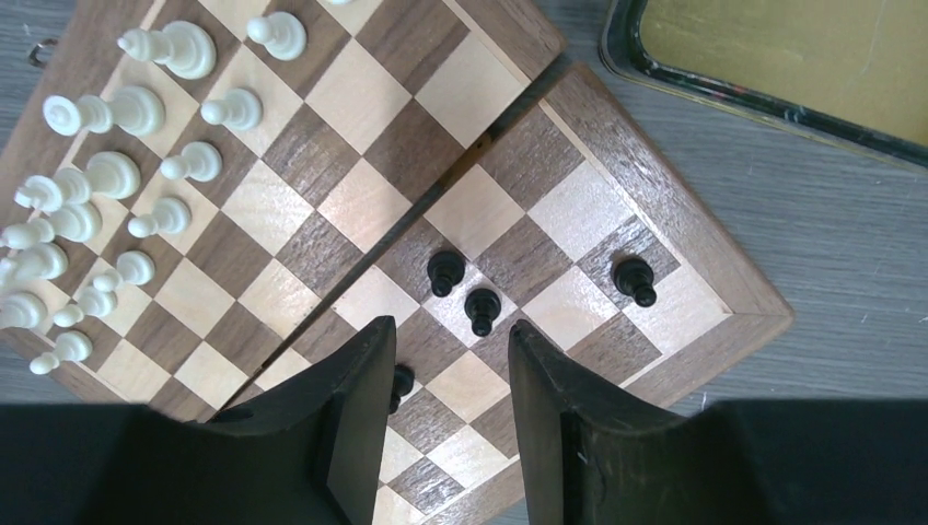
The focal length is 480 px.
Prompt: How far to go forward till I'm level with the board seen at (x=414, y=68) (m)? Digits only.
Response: 0.084

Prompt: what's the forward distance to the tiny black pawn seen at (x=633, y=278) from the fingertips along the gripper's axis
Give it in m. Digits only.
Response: 0.034

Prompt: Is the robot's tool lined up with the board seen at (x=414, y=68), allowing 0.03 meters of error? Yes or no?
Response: no

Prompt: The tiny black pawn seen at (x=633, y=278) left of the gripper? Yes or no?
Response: no

